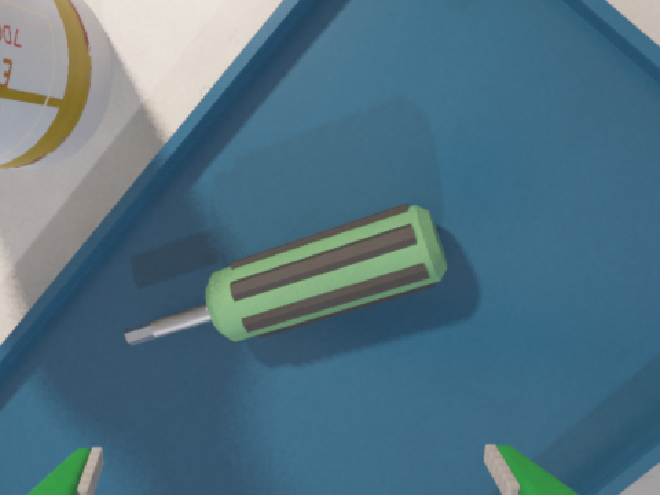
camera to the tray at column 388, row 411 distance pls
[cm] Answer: 23.6 centimetres from the camera.
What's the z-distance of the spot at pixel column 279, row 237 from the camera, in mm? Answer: I'd estimate 237 millimetres.
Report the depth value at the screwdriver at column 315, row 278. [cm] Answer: That's 21.2 centimetres.
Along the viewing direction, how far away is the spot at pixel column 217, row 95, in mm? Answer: Looks like 224 millimetres.
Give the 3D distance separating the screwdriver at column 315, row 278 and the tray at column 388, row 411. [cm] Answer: 5.4 centimetres
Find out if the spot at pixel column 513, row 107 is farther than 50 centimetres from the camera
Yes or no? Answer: no
